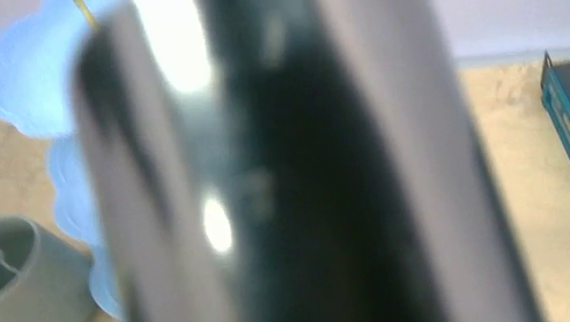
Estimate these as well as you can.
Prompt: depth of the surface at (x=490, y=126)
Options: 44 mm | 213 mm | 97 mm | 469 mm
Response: 469 mm

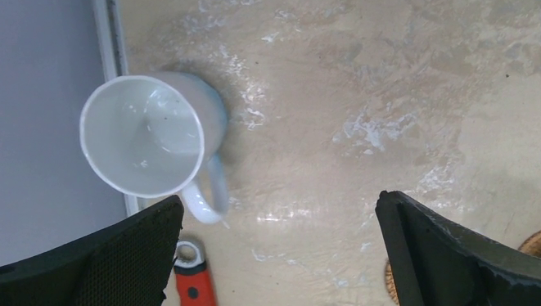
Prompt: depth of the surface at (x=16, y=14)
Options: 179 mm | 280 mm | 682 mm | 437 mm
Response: 280 mm

